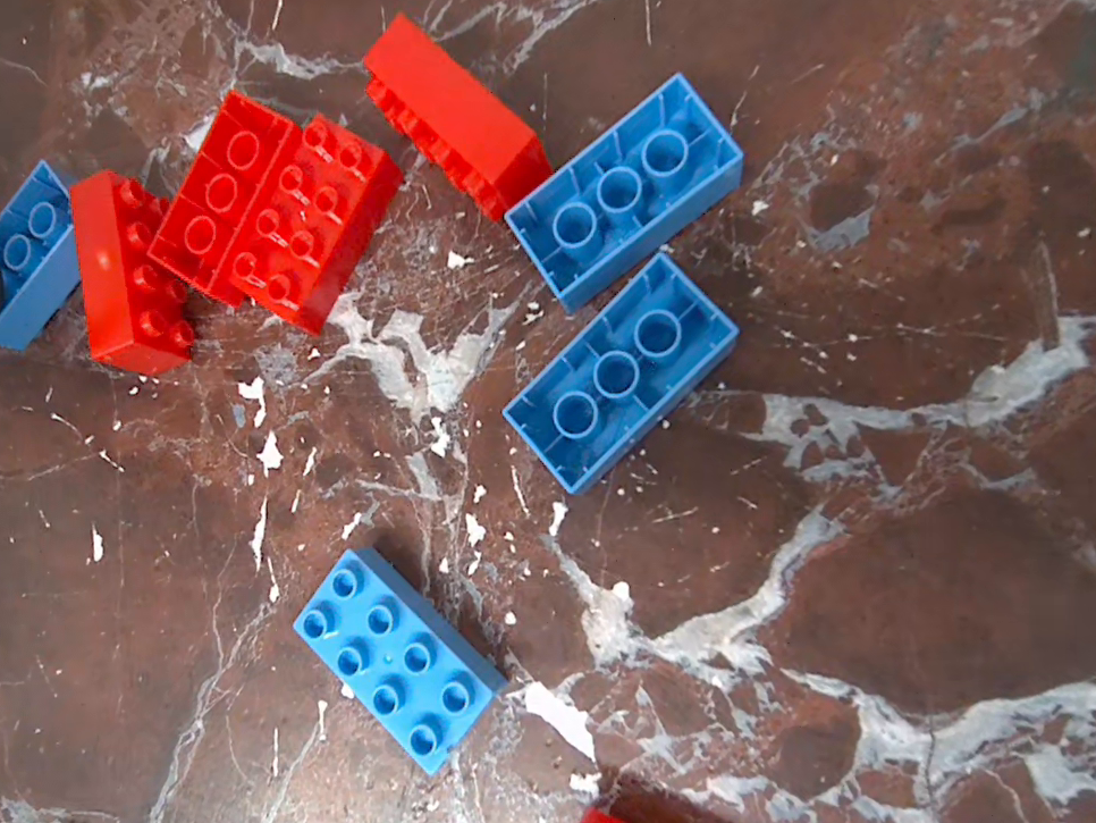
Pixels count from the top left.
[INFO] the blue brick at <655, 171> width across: 0.04 m
